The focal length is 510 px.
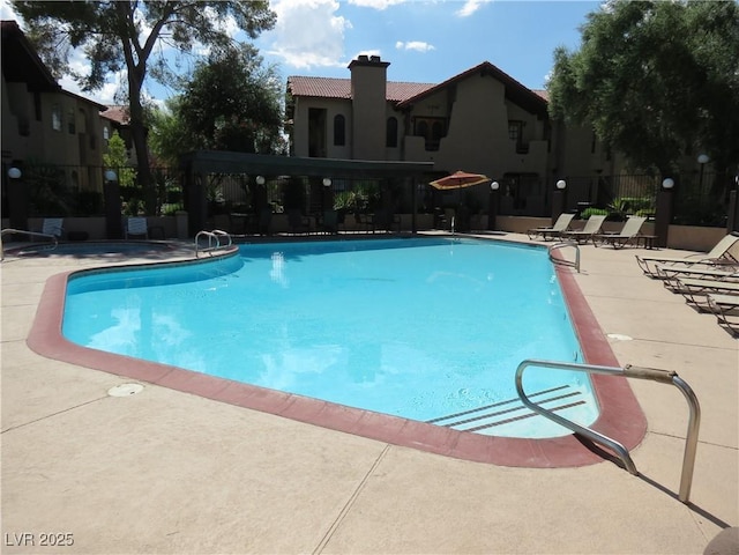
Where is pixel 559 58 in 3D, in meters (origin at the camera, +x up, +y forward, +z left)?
(9.95, 23.08, -8.64)

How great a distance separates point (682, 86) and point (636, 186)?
8884 millimetres

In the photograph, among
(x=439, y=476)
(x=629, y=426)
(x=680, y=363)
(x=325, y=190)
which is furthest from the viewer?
(x=325, y=190)

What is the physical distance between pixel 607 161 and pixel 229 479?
30.4 meters

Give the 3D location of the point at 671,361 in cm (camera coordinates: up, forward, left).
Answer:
(-80, 487, -290)

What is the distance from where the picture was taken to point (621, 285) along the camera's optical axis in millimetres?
9227

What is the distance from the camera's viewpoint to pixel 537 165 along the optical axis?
1127 inches

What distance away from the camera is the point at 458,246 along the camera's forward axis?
18.8 meters

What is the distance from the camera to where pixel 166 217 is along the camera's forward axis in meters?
18.1

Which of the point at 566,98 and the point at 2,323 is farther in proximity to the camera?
the point at 566,98

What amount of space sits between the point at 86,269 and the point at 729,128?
20169 millimetres

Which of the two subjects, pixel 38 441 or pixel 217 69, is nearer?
pixel 38 441

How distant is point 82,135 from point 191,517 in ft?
93.3

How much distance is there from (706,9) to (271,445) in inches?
843

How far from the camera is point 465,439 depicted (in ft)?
10.5

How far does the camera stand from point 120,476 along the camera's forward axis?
8.83 feet

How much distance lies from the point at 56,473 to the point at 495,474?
238 cm

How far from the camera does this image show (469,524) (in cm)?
233

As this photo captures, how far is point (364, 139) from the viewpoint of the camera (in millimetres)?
26844

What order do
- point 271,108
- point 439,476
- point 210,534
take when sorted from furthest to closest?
point 271,108, point 439,476, point 210,534

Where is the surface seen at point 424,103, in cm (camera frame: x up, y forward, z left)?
(949, 2770, -300)

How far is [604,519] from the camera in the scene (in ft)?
7.82
